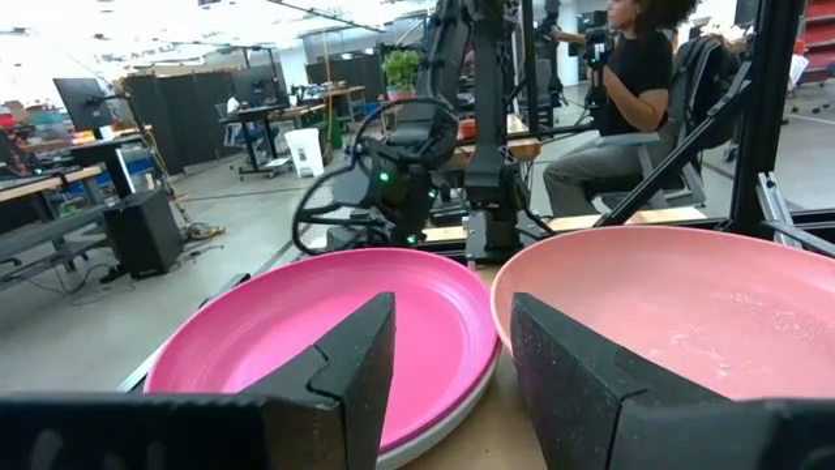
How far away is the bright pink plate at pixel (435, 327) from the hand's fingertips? Roughly 164 mm.
